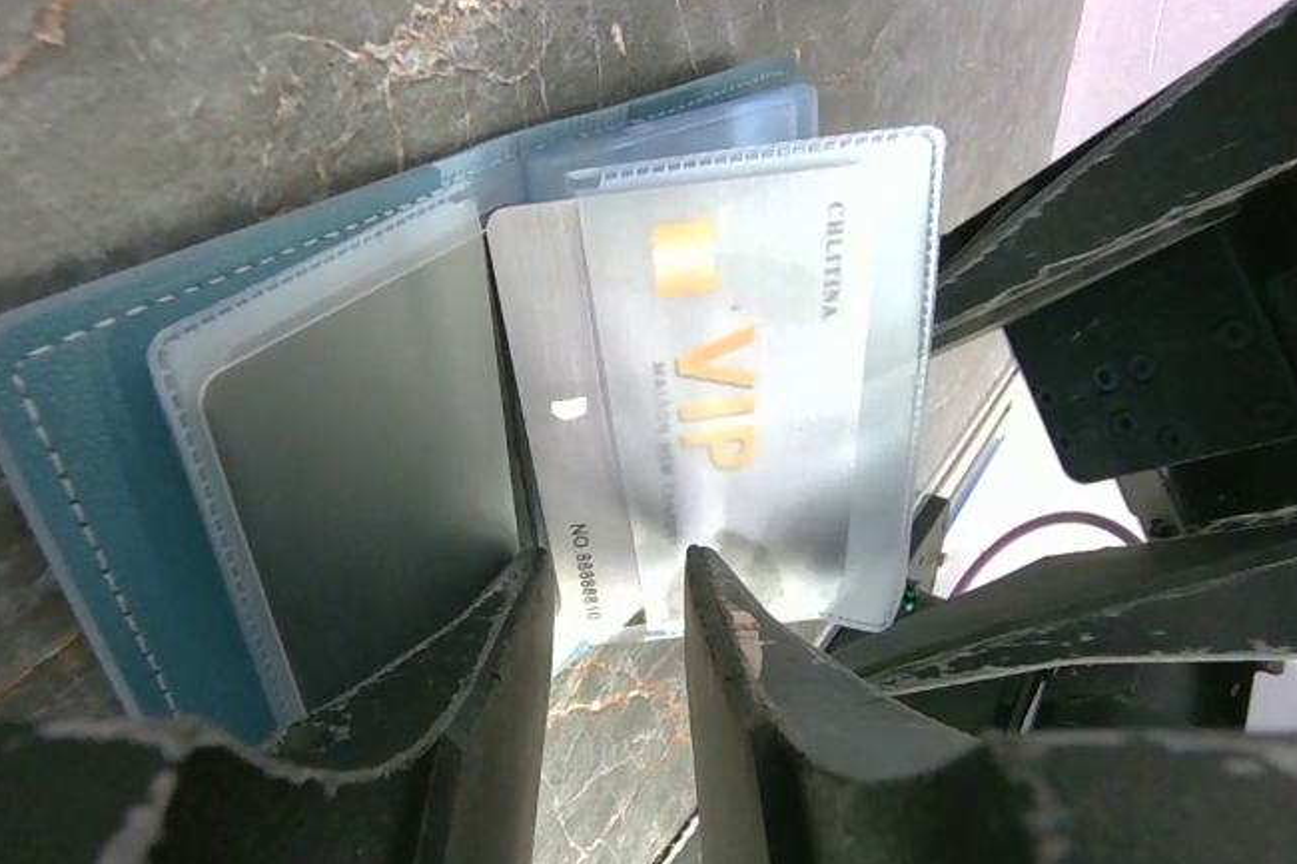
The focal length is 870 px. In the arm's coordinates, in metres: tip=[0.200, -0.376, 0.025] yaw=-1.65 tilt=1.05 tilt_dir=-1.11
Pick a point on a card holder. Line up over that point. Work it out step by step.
Card holder: at (54, 372)
Where the gripper would land: (599, 562)
Offset right in the image ≈ -0.073 m
Offset up in the image ≈ 0.053 m
Image right, in the arm's axes = (cos(yaw), sin(yaw)) = (cos(-1.65), sin(-1.65)) = (-0.079, -0.997)
Image up, in the arm's axes = (-sin(yaw), cos(yaw)) = (0.997, -0.079)
Move = offset right * image right + offset up * image up = -0.073 * (-0.079, -0.997) + 0.053 * (0.997, -0.079) = (0.059, 0.069) m
New position = tip + move = (0.200, -0.376) + (0.059, 0.069) = (0.259, -0.307) m
Distance to move = sqrt(0.059^2 + 0.069^2) = 0.091 m
Lined up already (within 0.02 m)? 0.091 >= 0.02, so no
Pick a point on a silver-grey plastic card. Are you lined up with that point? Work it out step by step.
Silver-grey plastic card: at (332, 392)
Where the gripper would land: (599, 562)
Offset right in the image ≈ -0.045 m
Offset up in the image ≈ 0.044 m
Image right, in the arm's axes = (cos(yaw), sin(yaw)) = (cos(-1.65), sin(-1.65)) = (-0.079, -0.997)
Image up, in the arm's axes = (-sin(yaw), cos(yaw)) = (0.997, -0.079)
Move = offset right * image right + offset up * image up = -0.045 * (-0.079, -0.997) + 0.044 * (0.997, -0.079) = (0.047, 0.041) m
New position = tip + move = (0.200, -0.376) + (0.047, 0.041) = (0.247, -0.335) m
Distance to move = sqrt(0.047^2 + 0.041^2) = 0.062 m
Lined up (within 0.02 m)? 0.062 >= 0.02, so no
